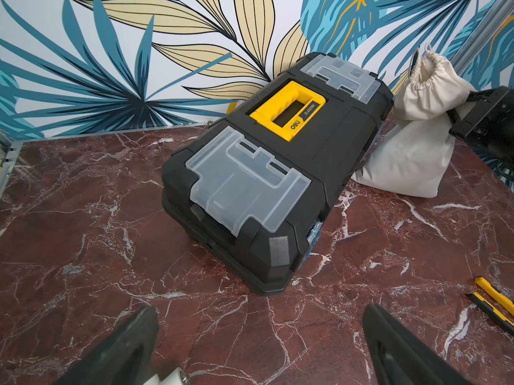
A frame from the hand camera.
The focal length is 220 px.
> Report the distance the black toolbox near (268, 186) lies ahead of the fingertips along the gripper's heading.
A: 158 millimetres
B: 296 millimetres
A
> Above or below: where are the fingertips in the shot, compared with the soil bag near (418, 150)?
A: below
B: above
A
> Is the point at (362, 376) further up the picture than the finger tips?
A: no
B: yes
A
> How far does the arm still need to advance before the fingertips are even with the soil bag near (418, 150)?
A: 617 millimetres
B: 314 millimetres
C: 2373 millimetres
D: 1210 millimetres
B
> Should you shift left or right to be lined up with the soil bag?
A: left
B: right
B
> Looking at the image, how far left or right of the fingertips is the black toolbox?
right: 10 millimetres
